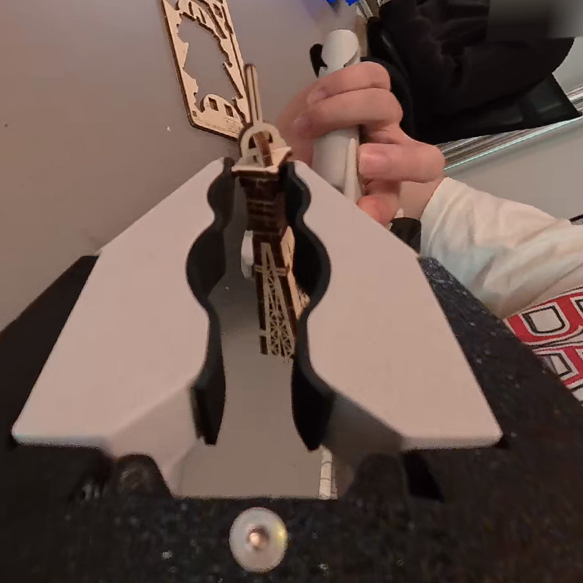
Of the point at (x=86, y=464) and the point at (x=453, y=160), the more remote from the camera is the point at (x=453, y=160).
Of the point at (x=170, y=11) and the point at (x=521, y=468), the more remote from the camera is the point at (x=170, y=11).
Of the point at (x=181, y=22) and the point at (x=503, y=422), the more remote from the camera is the point at (x=181, y=22).
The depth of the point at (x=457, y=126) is 1.15 meters.
